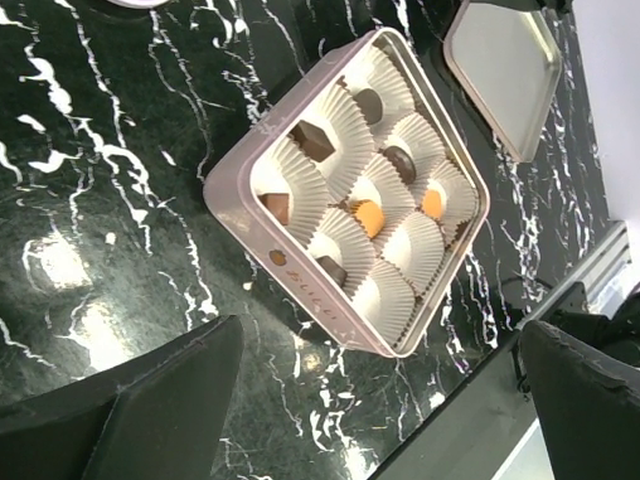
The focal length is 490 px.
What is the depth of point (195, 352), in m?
0.114
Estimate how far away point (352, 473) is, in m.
0.401
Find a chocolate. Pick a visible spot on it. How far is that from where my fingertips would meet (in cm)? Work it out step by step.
Where the fingertips would meet: at (381, 328), depth ~ 14.9 cm
Chocolate: at (398, 158), depth ~ 40.6 cm
Forward = object depth - fingertip depth = 40.6 - 14.9 = 25.7 cm
Right of the fingertips ~ 1.1 cm
Down from the fingertips ~ -10.7 cm
Straight-line distance = sqrt(forward**2 + right**2 + down**2) = sqrt(25.7**2 + 1.1**2 + (-10.7)**2) = 27.9 cm
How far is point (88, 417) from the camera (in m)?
0.073
